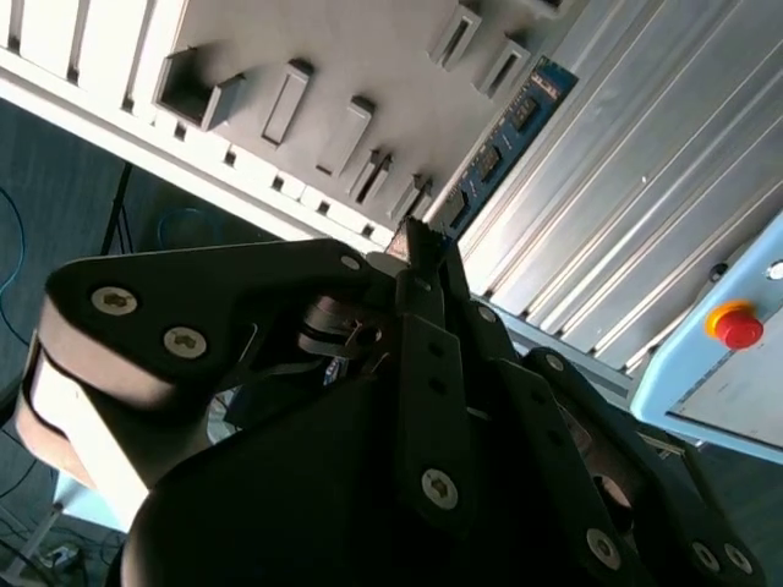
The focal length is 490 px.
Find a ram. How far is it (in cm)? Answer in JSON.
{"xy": [503, 140], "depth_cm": 14.5}
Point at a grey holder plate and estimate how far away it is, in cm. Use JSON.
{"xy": [330, 49], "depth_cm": 31.6}
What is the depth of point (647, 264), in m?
0.395
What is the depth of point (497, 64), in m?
0.294
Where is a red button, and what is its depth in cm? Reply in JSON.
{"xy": [733, 324], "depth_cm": 35.7}
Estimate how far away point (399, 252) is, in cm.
15.5
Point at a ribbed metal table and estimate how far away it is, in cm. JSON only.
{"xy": [636, 208], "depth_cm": 37.0}
